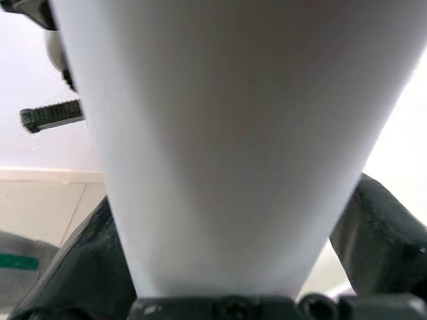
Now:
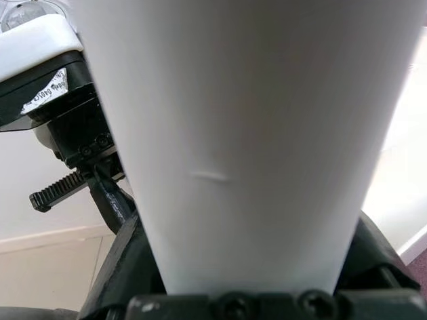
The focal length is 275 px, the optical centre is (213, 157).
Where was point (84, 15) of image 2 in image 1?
out of view
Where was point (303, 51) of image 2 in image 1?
out of view
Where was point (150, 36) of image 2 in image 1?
out of view
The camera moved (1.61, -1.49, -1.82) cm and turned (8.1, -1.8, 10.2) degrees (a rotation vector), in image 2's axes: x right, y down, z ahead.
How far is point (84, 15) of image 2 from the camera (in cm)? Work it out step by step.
Match in image 1: out of view, so can't triangulate
Depth ≈ 4.6 cm
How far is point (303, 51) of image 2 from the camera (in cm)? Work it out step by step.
Match in image 1: out of view, so can't triangulate
Depth ≈ 4.0 cm
